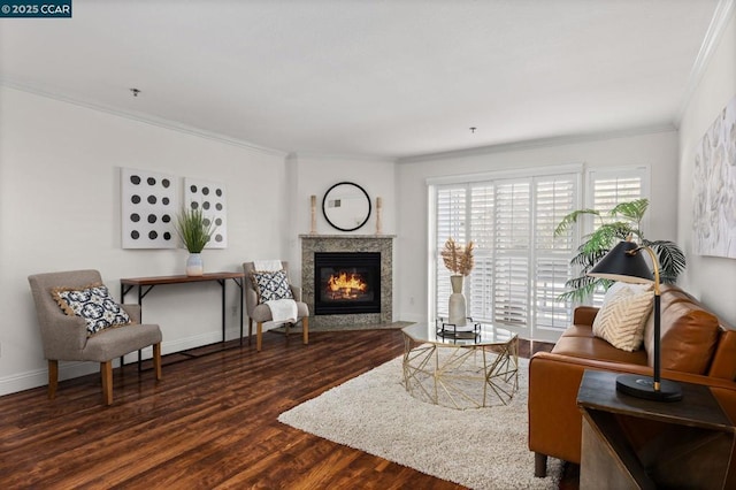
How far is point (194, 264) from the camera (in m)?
4.38
